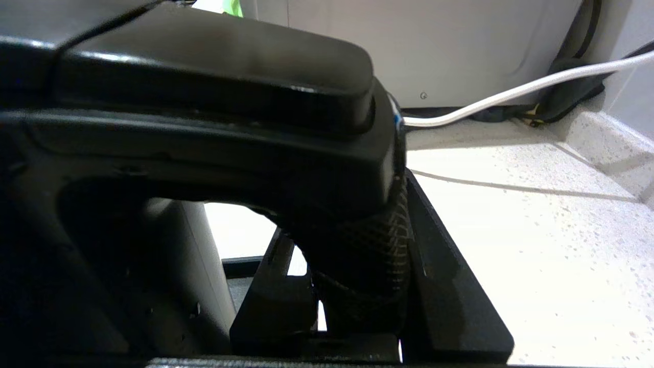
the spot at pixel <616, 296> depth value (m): 0.238
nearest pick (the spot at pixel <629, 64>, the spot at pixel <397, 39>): spot at pixel <629, 64>
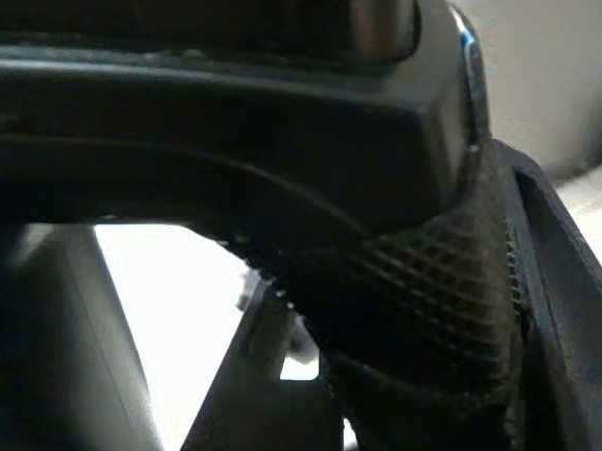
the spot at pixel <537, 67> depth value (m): 0.568
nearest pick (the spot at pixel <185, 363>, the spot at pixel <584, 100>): spot at pixel <185, 363>
